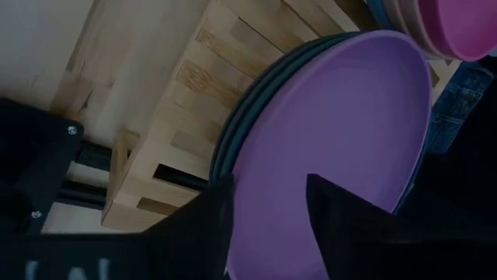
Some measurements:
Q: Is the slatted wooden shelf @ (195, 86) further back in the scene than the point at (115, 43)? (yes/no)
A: No
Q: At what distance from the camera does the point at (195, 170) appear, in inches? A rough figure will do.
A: 7 in
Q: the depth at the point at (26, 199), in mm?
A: 271 mm
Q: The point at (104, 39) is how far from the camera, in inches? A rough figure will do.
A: 11 in
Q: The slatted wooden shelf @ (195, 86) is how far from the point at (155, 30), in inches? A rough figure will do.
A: 7 in
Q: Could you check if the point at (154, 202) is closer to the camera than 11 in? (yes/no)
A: Yes
